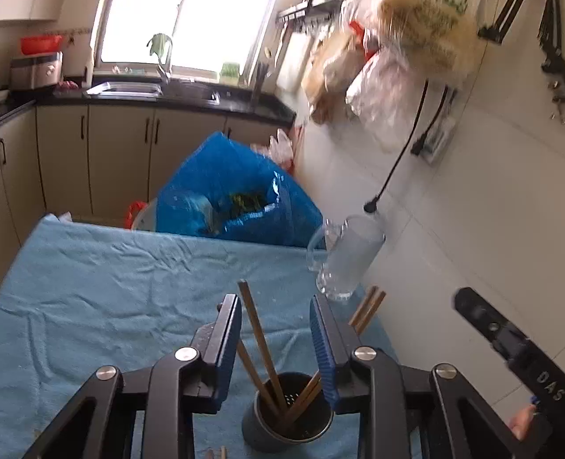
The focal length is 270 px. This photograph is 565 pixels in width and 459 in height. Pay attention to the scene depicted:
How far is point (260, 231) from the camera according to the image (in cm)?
62.2

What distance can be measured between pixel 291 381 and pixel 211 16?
201.1cm

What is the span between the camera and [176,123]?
1209mm

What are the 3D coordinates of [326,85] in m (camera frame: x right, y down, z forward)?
(0.148, -0.474, 0.800)

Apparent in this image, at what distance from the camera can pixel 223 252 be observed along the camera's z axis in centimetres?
52.2

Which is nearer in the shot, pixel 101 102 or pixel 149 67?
pixel 101 102

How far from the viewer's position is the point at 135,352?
30.2cm

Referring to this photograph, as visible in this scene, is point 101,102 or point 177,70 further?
point 177,70

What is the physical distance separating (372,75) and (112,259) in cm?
66.9

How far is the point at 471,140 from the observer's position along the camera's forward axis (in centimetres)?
43.0

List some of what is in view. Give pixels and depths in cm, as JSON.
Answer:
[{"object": "dark cup", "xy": [288, 420], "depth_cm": 24.6}]

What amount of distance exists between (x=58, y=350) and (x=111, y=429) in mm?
346

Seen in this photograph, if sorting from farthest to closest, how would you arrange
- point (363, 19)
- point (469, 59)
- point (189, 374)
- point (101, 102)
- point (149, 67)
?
point (149, 67)
point (101, 102)
point (363, 19)
point (469, 59)
point (189, 374)

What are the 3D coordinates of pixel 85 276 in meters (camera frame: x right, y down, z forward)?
(-0.328, 0.078, 0.361)

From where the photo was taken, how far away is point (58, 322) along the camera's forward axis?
27.8 cm

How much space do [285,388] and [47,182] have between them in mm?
1713

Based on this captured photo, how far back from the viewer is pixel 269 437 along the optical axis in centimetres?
20.5

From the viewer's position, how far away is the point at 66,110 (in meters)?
0.959
